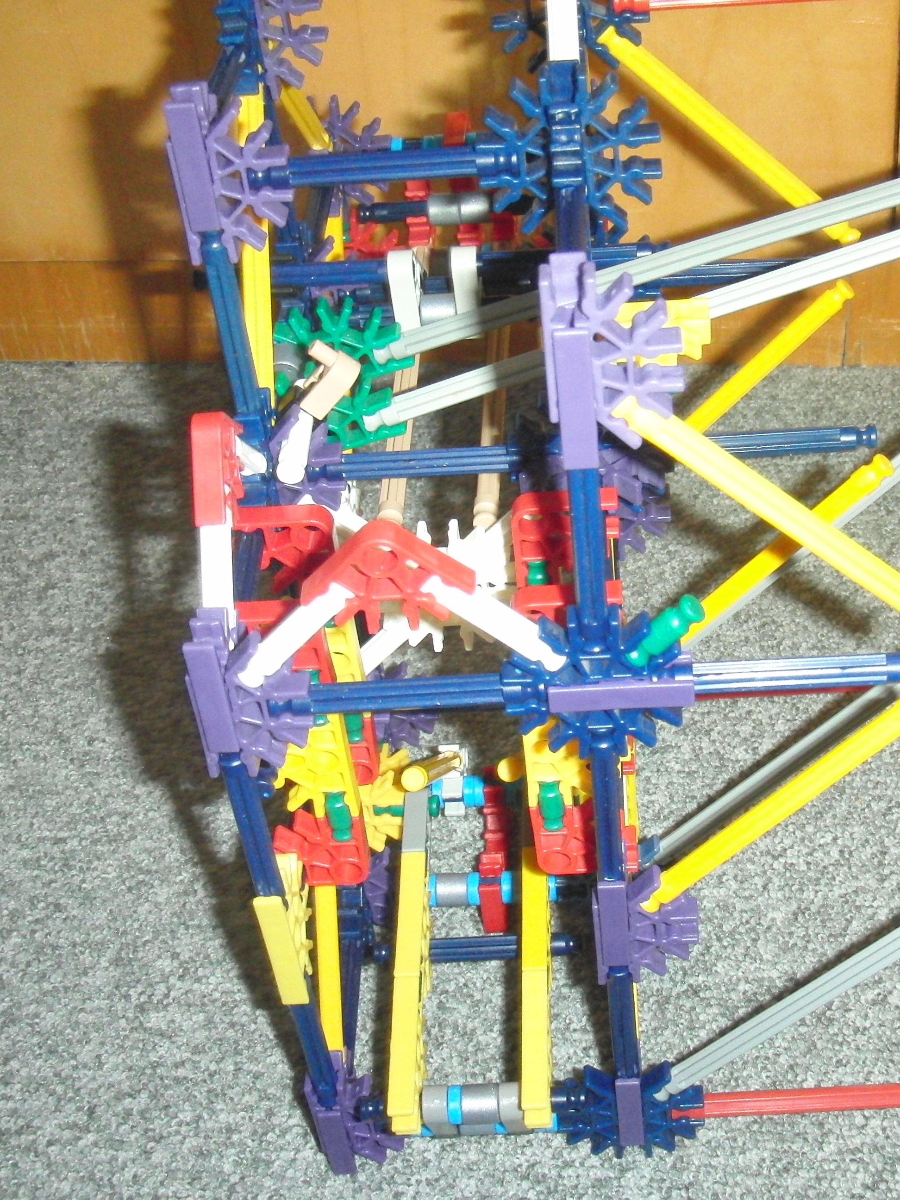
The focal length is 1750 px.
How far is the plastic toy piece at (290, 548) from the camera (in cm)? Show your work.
Endpoints: (233, 527), (333, 527)
Actual size ≈ 2.2 cm
Size in pixels = 333 - 233 = 100 px
Depth = focal length * actual size / size in pixels = 1750 * 2.2 / 100 = 38.5 cm
